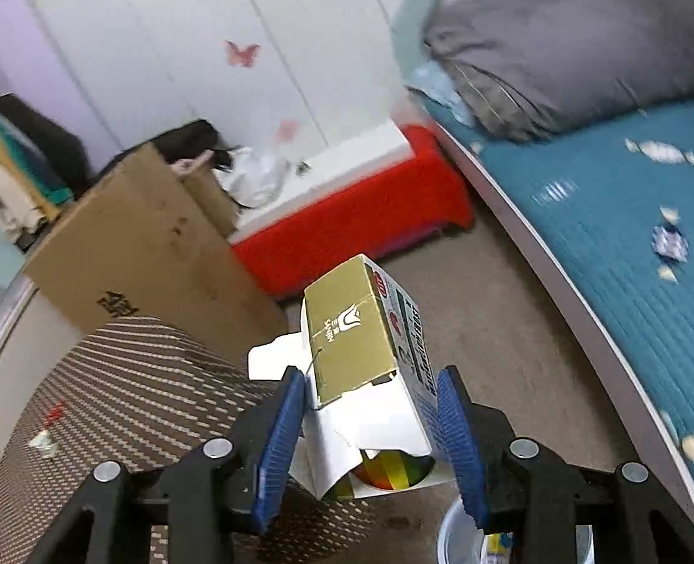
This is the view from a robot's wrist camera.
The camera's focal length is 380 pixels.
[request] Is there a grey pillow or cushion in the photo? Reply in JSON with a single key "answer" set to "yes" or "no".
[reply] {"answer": "yes"}
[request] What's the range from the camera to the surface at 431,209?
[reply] 124.2 cm
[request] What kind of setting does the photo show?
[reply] It shows a cluttered room indoors, with what looks like a bed on the right.
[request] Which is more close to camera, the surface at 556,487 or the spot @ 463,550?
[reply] the surface at 556,487
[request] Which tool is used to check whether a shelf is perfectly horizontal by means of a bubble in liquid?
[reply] A spirit level
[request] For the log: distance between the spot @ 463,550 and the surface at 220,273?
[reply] 96.9 cm
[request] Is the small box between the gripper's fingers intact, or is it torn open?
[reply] It is torn open, with its white flaps sticking out.
